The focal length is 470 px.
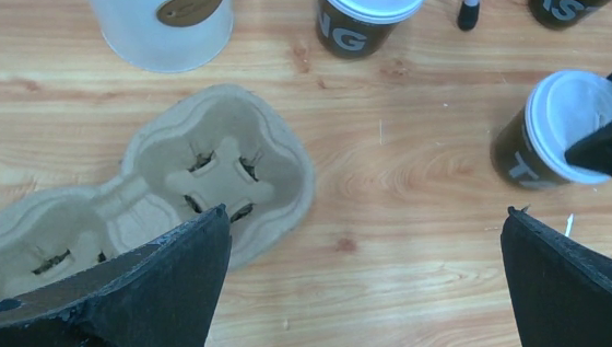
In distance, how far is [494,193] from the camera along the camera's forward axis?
410mm

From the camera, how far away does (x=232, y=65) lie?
1.355 ft

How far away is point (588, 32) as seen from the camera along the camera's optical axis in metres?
0.47

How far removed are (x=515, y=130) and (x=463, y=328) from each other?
16.6 centimetres

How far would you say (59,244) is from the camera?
0.31 m

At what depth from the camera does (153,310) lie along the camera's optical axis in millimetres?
101

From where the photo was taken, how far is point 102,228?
0.983 feet

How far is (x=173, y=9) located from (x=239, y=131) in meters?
0.09

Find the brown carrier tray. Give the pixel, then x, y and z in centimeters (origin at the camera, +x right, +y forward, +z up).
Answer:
(226,169), at (-5.5, 34.6, 0.3)

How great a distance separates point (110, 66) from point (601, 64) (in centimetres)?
47.7

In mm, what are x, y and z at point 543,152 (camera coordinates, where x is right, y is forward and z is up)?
(169, 317, 15)

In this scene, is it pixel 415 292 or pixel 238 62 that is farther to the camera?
pixel 238 62

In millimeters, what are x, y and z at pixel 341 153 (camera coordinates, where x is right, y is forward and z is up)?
(31, 403, 17)

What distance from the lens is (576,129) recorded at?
316 millimetres

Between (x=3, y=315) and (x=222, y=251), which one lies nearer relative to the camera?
(x=3, y=315)

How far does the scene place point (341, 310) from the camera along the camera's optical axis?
0.37 m

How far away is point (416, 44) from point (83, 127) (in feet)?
0.96

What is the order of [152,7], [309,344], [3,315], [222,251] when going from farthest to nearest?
[309,344] → [152,7] → [222,251] → [3,315]
